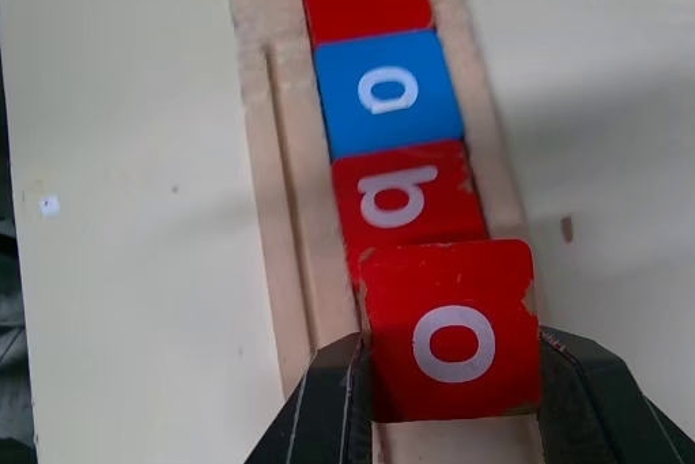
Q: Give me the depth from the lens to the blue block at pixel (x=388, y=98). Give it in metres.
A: 0.131 m
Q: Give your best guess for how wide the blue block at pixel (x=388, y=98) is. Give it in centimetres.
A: 3.2 cm
